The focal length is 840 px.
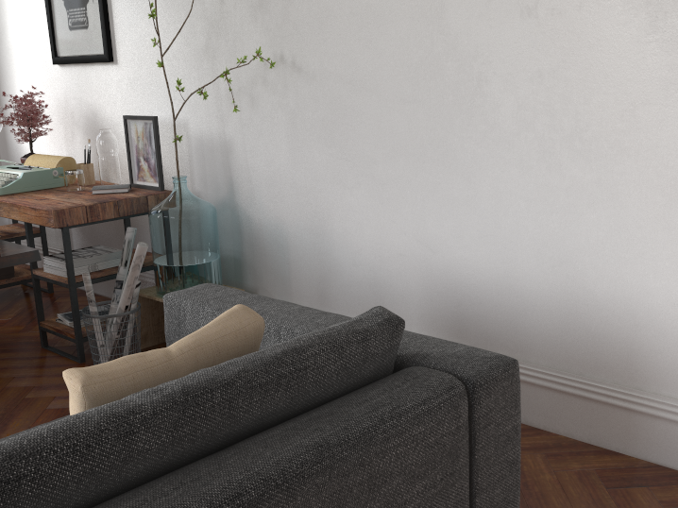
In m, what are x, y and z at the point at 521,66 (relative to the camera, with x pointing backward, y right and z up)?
(-2.88, 0.63, 0.65)

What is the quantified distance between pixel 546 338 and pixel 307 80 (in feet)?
4.96

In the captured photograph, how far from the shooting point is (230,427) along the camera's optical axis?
5.24 ft

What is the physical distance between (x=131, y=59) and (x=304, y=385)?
3283 millimetres

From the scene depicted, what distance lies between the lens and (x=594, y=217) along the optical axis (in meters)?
2.78

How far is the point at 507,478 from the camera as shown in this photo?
2014 mm

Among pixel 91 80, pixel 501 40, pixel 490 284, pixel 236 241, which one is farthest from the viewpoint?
pixel 91 80

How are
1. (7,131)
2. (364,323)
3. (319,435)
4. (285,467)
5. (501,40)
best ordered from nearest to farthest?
(285,467) → (319,435) → (364,323) → (501,40) → (7,131)

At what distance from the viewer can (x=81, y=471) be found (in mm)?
1381

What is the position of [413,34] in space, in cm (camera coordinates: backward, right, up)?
(-318, 28, 83)

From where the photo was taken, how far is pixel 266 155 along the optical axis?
392 cm

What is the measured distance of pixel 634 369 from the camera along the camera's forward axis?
2.78m

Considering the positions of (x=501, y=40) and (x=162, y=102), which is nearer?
(x=501, y=40)

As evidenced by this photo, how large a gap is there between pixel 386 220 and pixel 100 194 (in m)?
1.57

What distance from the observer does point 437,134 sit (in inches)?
125

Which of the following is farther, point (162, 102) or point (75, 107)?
point (75, 107)

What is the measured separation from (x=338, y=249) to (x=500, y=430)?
1.83 m

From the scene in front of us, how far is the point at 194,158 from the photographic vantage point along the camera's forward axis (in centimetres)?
432

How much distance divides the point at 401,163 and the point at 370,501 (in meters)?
1.90

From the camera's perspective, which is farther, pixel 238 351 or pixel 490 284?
pixel 490 284

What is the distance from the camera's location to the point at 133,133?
433 centimetres

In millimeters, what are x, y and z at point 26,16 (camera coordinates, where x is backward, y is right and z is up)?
(-5259, -1909, 1455)

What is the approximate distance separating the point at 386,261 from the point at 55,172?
2024mm
